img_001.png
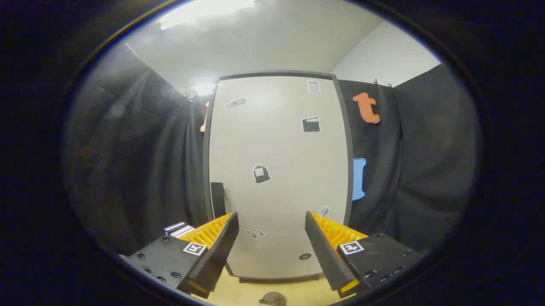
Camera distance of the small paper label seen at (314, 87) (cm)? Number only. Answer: 32.2
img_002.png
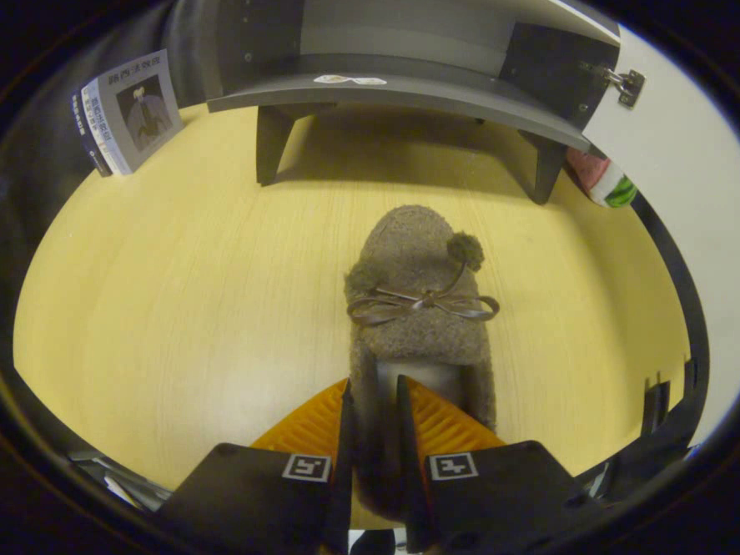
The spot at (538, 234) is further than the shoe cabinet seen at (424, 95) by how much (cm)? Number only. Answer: 9.0
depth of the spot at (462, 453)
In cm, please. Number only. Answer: 6.6
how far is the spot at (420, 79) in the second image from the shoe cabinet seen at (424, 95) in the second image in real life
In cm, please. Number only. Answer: 5.9
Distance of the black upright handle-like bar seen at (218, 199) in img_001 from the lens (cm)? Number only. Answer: 28.1
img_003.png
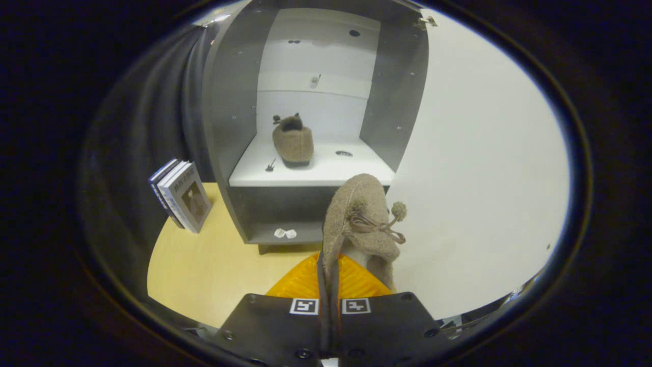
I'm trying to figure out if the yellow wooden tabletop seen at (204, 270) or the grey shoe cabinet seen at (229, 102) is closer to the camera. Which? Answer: grey shoe cabinet
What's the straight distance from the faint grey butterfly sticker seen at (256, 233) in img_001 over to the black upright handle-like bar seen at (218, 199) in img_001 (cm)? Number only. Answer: 13.0
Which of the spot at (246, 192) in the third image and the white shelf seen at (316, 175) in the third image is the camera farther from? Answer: spot at (246, 192) in the third image
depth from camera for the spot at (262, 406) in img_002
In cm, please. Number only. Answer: 15.9
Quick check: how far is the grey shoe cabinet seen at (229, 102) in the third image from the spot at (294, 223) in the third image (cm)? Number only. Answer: 36.5
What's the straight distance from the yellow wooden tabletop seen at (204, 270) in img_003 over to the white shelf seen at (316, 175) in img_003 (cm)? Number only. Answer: 48.4
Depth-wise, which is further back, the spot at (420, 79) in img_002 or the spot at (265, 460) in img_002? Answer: spot at (420, 79) in img_002
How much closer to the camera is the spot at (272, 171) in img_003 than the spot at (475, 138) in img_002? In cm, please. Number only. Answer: 6.4
